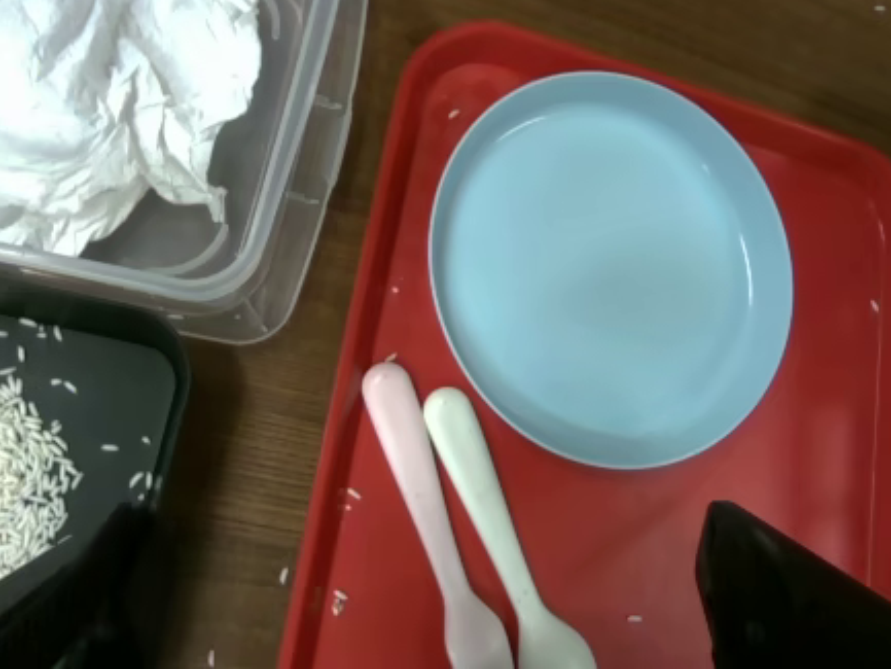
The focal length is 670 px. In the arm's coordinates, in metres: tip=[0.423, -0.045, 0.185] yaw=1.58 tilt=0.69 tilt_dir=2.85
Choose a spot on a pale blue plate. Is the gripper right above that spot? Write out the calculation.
Pale blue plate: at (612, 268)
Going straight down, the gripper lands at: (325, 469)
Offset right in the picture ~ 0.135 m
Offset up in the picture ~ 0.094 m
Picture right, in the arm's axes = (cos(yaw), sin(yaw)) = (cos(1.58), sin(1.58)) = (-0.009, 1.000)
Picture up, in the arm's axes = (-sin(yaw), cos(yaw)) = (-1.000, -0.009)
Move = offset right * picture right + offset up * picture up = 0.135 * (-0.009, 1.000) + 0.094 * (-1.000, -0.009) = (-0.095, 0.134) m
New position = tip + move = (0.423, -0.045) + (-0.095, 0.134) = (0.328, 0.089) m
Distance to move = sqrt((-0.095)**2 + 0.134**2) = 0.164 m
Lined up (within 0.02 m)? 0.164 >= 0.02, so no
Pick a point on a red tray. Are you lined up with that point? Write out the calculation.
Red tray: at (817, 462)
Going straight down, the gripper lands at: (325, 469)
Offset right in the picture ~ 0.249 m
Offset up in the picture ~ 0.001 m
Picture right, in the arm's axes = (cos(yaw), sin(yaw)) = (cos(1.58), sin(1.58)) = (-0.009, 1.000)
Picture up, in the arm's axes = (-sin(yaw), cos(yaw)) = (-1.000, -0.009)
Move = offset right * picture right + offset up * picture up = 0.249 * (-0.009, 1.000) + 0.001 * (-1.000, -0.009) = (-0.003, 0.249) m
New position = tip + move = (0.423, -0.045) + (-0.003, 0.249) = (0.420, 0.204) m
Distance to move = sqrt((-0.003)**2 + 0.249**2) = 0.249 m
Lined up (within 0.02 m)? 0.249 >= 0.02, so no
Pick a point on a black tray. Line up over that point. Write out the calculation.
Black tray: at (118, 353)
Going straight down, the gripper lands at: (325, 469)
Offset right in the picture ~ -0.083 m
Offset up in the picture ~ 0.045 m
Picture right, in the arm's axes = (cos(yaw), sin(yaw)) = (cos(1.58), sin(1.58)) = (-0.009, 1.000)
Picture up, in the arm's axes = (-sin(yaw), cos(yaw)) = (-1.000, -0.009)
Move = offset right * picture right + offset up * picture up = -0.083 * (-0.009, 1.000) + 0.045 * (-1.000, -0.009) = (-0.044, -0.083) m
New position = tip + move = (0.423, -0.045) + (-0.044, -0.083) = (0.379, -0.128) m
Distance to move = sqrt((-0.044)**2 + (-0.083)**2) = 0.094 m
Lined up before the move (within 0.02 m)? 0.094 >= 0.02, so no
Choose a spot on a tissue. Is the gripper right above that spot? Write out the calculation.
Tissue: at (54, 91)
Going straight down, the gripper lands at: (325, 469)
Offset right in the picture ~ -0.104 m
Offset up in the picture ~ 0.132 m
Picture right, in the arm's axes = (cos(yaw), sin(yaw)) = (cos(1.58), sin(1.58)) = (-0.009, 1.000)
Picture up, in the arm's axes = (-sin(yaw), cos(yaw)) = (-1.000, -0.009)
Move = offset right * picture right + offset up * picture up = -0.104 * (-0.009, 1.000) + 0.132 * (-1.000, -0.009) = (-0.131, -0.105) m
New position = tip + move = (0.423, -0.045) + (-0.131, -0.105) = (0.292, -0.150) m
Distance to move = sqrt((-0.131)**2 + (-0.105)**2) = 0.168 m
Lined up (within 0.02 m)? 0.168 >= 0.02, so no
